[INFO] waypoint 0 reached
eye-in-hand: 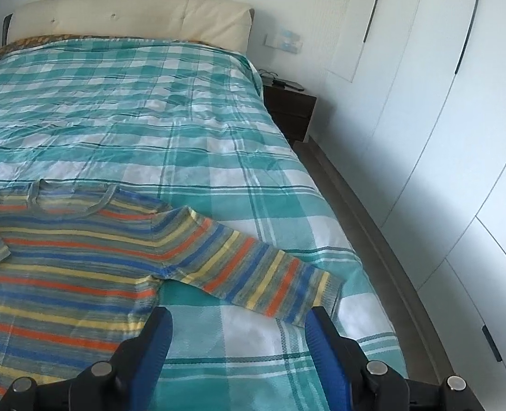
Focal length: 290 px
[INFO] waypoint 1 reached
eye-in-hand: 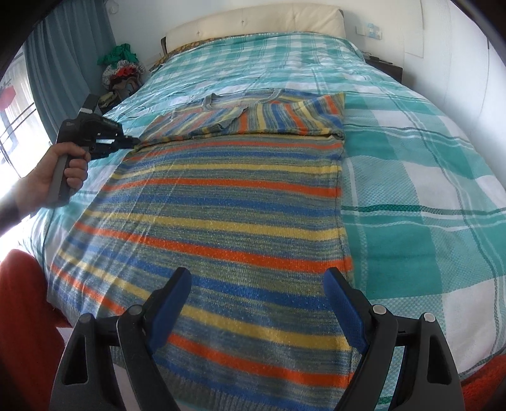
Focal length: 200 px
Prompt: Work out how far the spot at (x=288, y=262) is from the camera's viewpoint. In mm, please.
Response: approx. 135 millimeters

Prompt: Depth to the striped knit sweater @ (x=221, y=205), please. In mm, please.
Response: approx. 178 millimeters

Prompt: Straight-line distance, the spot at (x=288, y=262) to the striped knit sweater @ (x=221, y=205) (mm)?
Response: approx. 82 millimeters

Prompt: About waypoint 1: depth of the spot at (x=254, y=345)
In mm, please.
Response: approx. 104 millimeters

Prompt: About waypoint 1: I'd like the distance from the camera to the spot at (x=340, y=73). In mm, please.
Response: approx. 469 millimeters

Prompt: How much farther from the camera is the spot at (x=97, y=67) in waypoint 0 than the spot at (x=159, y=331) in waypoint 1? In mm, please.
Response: 1105 millimeters

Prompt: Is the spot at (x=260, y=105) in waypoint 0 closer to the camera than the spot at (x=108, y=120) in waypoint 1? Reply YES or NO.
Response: NO

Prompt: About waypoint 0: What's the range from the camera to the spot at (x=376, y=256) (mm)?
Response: approx. 1279 millimeters

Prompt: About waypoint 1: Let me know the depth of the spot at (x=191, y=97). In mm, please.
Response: approx. 459 millimeters

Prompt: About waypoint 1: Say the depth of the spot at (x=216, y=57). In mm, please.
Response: approx. 1040 millimeters

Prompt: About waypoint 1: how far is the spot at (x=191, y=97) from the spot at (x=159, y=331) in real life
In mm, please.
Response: approx. 570 millimeters

